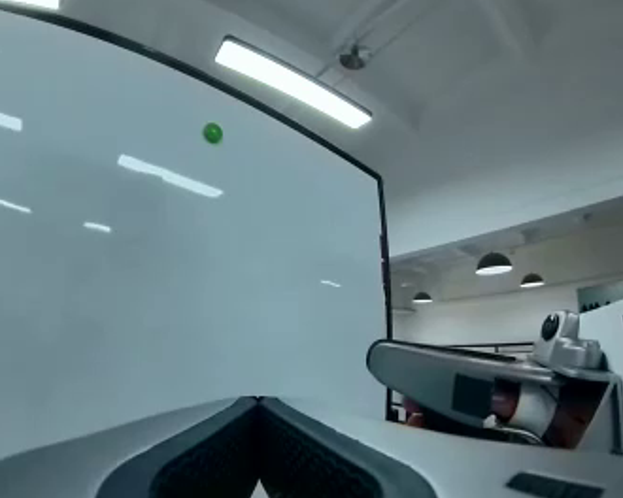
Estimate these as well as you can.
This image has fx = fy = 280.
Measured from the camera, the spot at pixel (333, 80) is 223.3 centimetres away.
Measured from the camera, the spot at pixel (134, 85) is 31.1 centimetres away.
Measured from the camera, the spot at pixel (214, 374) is 32.3 centimetres away.
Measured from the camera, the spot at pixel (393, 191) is 344.7 centimetres away.
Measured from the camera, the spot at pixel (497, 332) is 485.2 centimetres away.
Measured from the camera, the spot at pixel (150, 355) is 27.2 centimetres away.
